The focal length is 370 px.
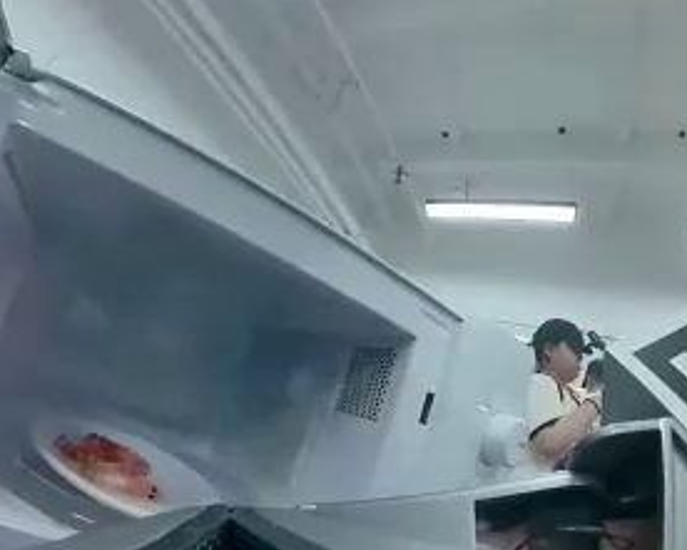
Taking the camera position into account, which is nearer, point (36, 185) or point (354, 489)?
point (36, 185)

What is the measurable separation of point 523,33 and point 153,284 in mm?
3143

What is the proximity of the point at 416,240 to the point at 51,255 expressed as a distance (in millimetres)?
4191

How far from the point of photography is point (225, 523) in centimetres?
8.5

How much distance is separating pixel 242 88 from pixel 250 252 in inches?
100.71

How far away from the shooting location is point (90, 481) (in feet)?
0.509

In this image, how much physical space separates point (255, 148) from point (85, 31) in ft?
5.300

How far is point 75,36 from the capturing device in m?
1.635

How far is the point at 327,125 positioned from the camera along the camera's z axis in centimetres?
330.9

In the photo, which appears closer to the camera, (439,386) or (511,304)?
(439,386)

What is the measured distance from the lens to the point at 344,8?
2603 mm

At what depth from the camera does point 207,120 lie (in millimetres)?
2600

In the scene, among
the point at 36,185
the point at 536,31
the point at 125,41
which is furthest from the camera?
the point at 536,31

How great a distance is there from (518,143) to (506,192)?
572mm

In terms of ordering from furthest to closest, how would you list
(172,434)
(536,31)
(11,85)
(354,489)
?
(536,31)
(172,434)
(354,489)
(11,85)

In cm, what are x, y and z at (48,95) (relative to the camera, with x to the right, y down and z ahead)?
(-13.0, -8.9, 13.2)

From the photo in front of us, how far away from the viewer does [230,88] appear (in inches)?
90.92

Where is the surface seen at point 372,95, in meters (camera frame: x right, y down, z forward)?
(0.301, -1.580, 3.282)

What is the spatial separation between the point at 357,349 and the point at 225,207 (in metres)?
0.166

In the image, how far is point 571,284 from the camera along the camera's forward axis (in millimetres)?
3583

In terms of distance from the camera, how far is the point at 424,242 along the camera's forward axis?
14.051 feet

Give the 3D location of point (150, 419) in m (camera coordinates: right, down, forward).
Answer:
(-0.216, 0.168, 0.372)

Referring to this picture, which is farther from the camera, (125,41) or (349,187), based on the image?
(349,187)
